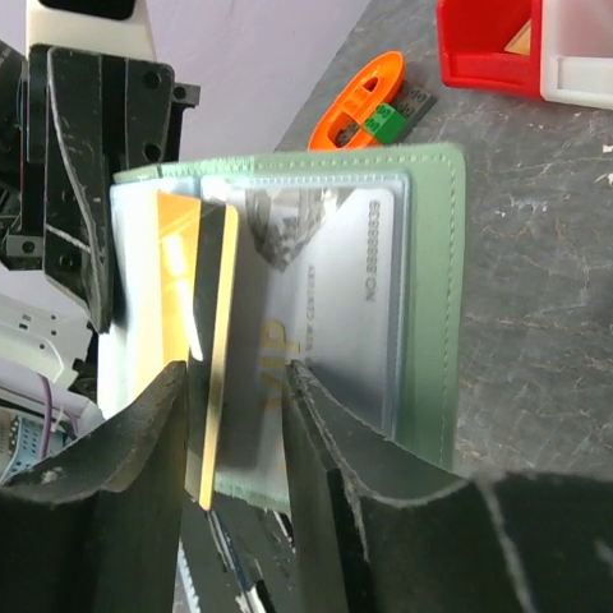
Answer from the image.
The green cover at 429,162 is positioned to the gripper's right.
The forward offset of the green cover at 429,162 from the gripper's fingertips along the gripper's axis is 2.7 cm.
